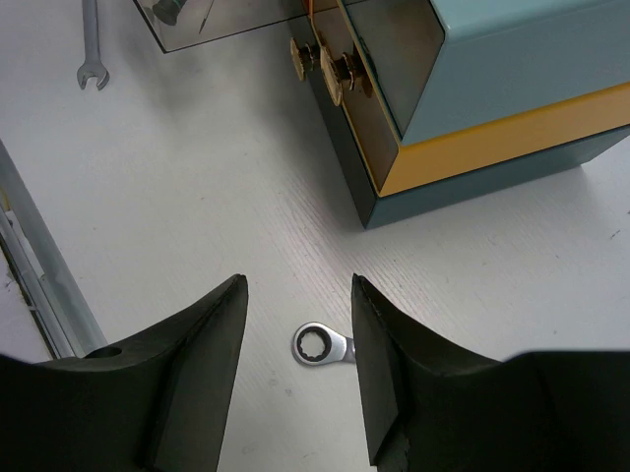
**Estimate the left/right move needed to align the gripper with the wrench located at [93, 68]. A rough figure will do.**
9 in left, roughly.

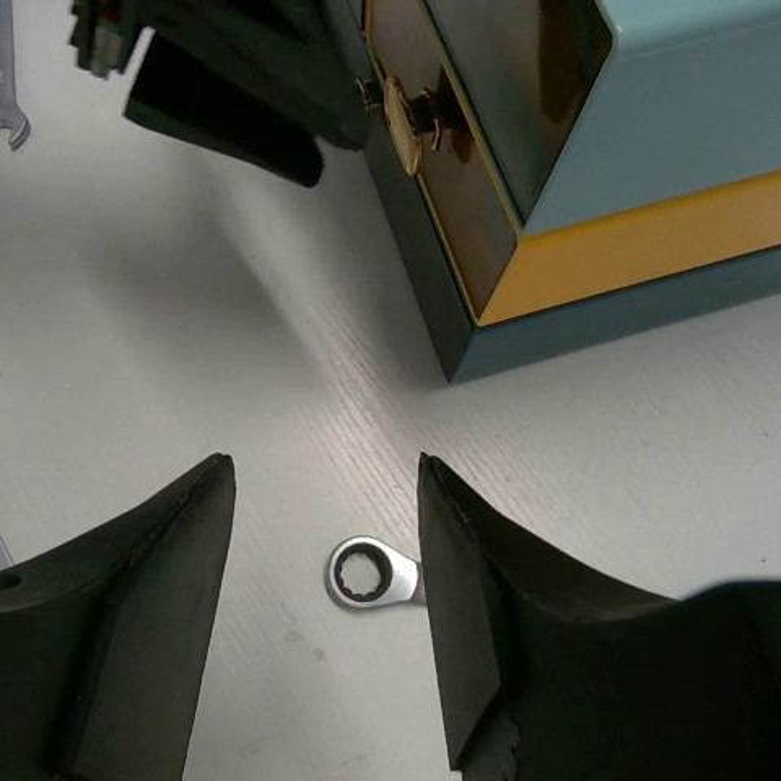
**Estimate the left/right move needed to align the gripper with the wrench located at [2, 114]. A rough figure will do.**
9 in left, roughly.

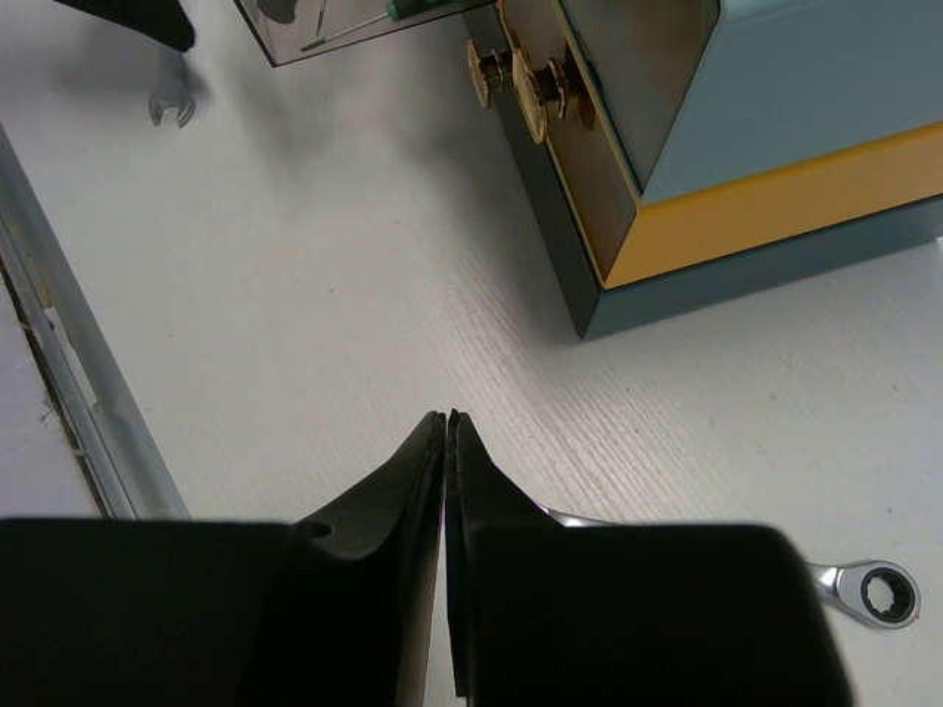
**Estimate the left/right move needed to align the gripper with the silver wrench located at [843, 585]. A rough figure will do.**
8 in right, roughly.

